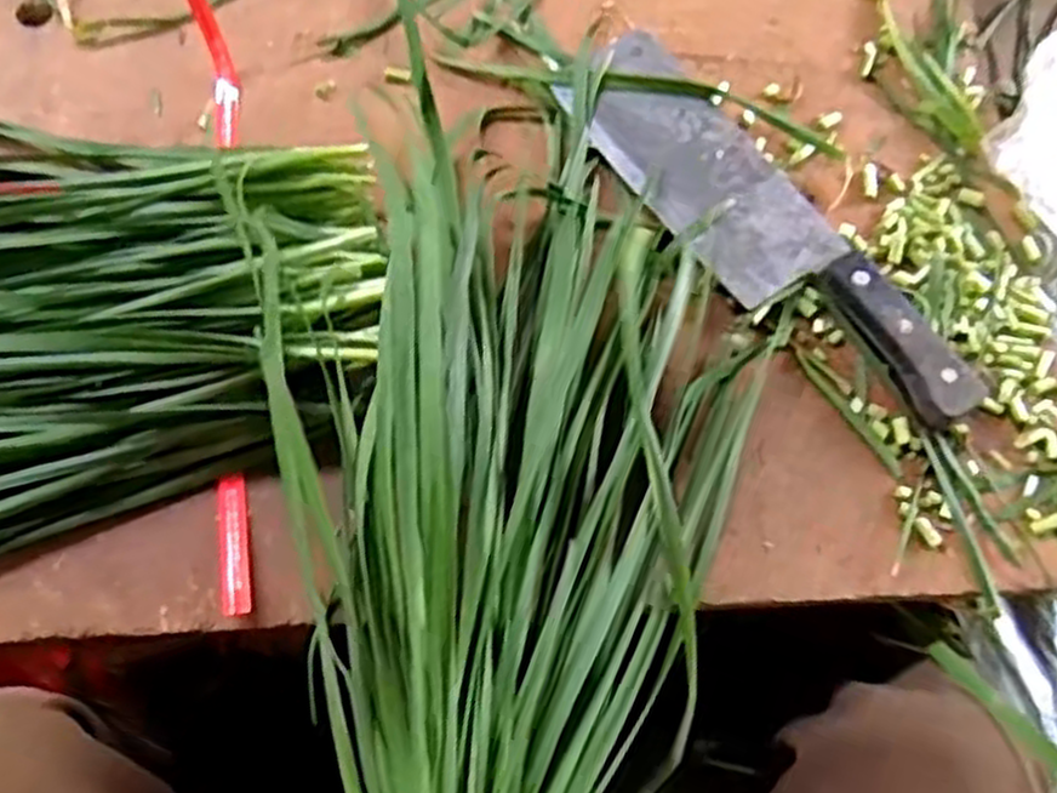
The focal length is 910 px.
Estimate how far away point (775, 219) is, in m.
0.463
